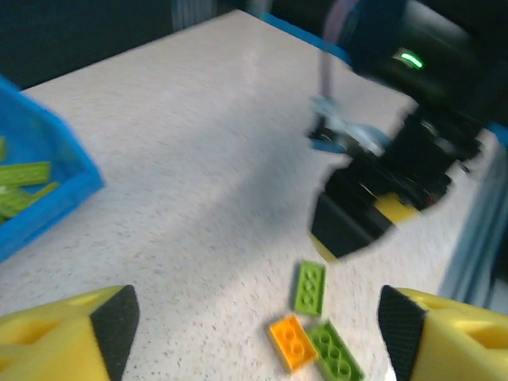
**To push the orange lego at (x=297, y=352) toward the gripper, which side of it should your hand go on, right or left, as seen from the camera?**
Right

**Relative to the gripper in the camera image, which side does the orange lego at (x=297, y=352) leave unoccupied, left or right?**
Left

